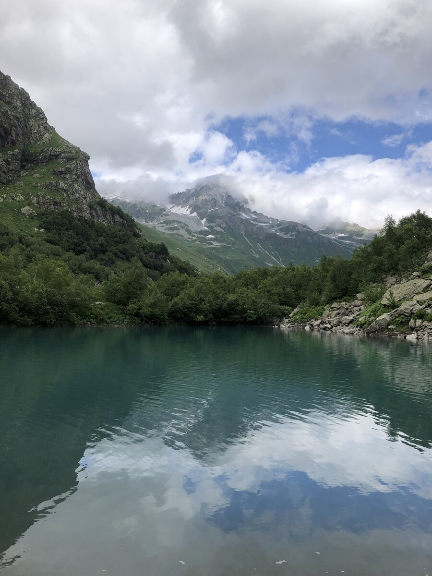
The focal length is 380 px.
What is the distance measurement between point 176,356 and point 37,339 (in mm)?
27960

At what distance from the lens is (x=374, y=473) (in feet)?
49.5

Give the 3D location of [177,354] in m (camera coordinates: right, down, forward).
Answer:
(-5.10, 8.77, 49.53)

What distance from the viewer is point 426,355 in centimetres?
4850

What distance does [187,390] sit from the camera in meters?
28.6

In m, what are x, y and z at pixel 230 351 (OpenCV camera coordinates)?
(2.13, 9.25, 54.59)

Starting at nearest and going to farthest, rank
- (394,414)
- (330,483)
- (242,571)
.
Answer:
1. (242,571)
2. (330,483)
3. (394,414)

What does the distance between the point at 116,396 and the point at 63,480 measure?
12.4m

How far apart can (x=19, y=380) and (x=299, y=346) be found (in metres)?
43.0

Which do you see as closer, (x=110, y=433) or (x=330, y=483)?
(x=330, y=483)

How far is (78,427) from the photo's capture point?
19.3m

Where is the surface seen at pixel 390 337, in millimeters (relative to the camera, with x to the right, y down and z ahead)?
(35820, 10128, 77250)

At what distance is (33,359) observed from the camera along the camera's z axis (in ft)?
132

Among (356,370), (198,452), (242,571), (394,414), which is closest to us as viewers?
(242,571)

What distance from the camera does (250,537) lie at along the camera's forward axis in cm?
1034

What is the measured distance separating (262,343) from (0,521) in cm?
5804

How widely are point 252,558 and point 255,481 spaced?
4.71 metres

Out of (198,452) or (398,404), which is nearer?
(198,452)

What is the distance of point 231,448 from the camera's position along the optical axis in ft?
57.0

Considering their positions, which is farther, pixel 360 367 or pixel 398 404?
pixel 360 367

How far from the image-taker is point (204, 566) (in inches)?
356

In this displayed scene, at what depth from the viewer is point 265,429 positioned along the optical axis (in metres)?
20.1

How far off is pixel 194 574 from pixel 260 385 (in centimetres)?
2318
